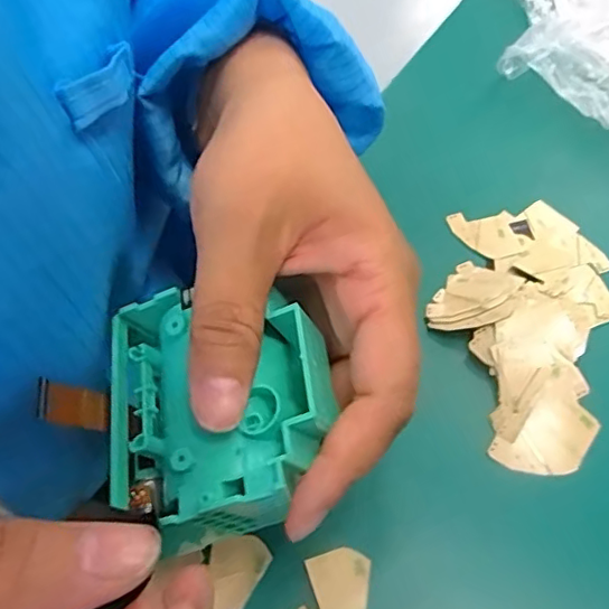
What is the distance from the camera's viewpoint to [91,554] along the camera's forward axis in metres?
0.131

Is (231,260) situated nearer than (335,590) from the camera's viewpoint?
Yes

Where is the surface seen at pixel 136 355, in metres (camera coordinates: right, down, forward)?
(-0.051, 0.016, 0.207)

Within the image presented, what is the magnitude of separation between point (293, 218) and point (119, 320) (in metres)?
0.069

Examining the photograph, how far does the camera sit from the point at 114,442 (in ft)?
0.638

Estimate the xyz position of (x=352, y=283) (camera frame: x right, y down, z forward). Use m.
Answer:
(0.015, -0.006, 0.189)

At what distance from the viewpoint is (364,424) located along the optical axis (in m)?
0.176

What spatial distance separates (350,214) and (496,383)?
0.436ft

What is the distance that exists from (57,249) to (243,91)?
0.079m

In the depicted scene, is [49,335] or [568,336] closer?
[49,335]

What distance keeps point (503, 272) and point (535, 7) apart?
246 mm

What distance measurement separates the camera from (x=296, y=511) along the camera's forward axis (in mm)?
173

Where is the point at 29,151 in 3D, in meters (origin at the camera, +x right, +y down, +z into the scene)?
(-0.073, -0.041, 0.185)

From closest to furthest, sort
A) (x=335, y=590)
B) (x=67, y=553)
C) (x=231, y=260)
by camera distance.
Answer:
(x=67, y=553) → (x=231, y=260) → (x=335, y=590)

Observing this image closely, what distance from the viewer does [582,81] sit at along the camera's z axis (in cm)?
39.1

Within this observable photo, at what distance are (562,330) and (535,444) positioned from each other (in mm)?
57

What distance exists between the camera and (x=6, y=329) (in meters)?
0.181

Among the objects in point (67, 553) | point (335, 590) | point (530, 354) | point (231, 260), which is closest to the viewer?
point (67, 553)

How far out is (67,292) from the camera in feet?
0.638

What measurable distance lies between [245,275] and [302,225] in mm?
25

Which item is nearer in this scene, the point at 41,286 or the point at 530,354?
the point at 41,286

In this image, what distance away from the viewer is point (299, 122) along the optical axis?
0.204m

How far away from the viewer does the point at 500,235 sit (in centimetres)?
33.6
